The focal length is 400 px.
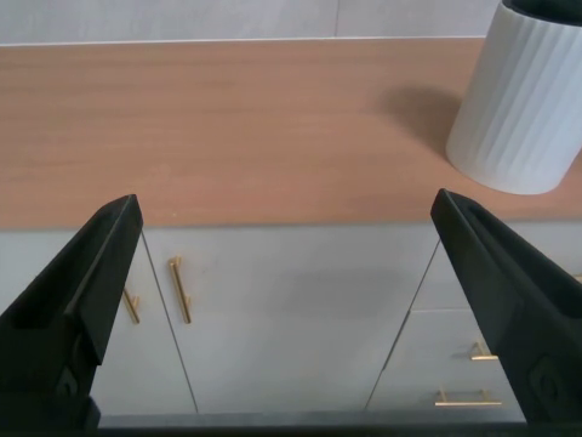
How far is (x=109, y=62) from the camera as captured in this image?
0.813 meters

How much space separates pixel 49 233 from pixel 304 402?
2.419ft

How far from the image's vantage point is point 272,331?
0.702m

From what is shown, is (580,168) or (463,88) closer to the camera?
(580,168)

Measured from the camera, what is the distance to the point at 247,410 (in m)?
1.012

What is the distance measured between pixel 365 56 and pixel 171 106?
44.3 centimetres

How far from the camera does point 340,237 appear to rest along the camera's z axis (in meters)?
0.528

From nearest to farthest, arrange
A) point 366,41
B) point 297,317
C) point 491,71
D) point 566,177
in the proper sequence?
1. point 491,71
2. point 566,177
3. point 297,317
4. point 366,41

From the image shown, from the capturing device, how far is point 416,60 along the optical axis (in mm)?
857

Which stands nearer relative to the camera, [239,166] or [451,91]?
[239,166]

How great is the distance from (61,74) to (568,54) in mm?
828

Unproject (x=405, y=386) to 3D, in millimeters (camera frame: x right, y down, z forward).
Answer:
(259, 384, 921)

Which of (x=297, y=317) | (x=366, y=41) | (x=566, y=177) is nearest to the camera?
(x=566, y=177)

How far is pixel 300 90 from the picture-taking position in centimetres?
73.0

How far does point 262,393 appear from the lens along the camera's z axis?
3.038ft

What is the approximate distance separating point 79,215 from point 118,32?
0.611 metres

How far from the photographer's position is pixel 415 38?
95.3cm

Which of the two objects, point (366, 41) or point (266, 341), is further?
point (366, 41)

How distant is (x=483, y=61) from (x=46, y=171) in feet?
1.890

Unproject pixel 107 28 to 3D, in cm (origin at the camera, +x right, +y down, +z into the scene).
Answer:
(-42.0, -43.3, 87.1)

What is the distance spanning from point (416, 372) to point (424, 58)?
0.665m

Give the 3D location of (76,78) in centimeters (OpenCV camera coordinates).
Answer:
(-42.5, -27.8, 75.2)

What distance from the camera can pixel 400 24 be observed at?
36.41 inches
